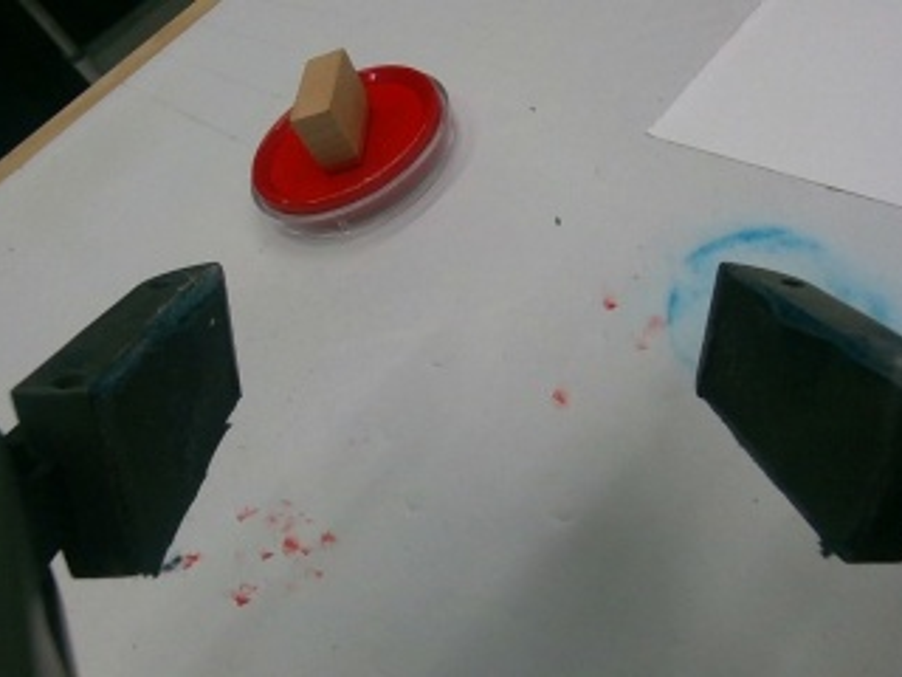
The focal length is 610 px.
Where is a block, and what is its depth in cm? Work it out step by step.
Pixel: (328, 108)
Endpoints: (328, 52), (328, 167)
Apparent size = 167 - 52 = 115 px
Actual size: about 4.0 cm
Depth = focal length * actual size / apparent size = 610 * 4.0 / 115 = 21.2 cm
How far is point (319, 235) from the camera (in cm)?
21.6
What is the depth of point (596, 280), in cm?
16.6
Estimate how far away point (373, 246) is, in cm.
20.5
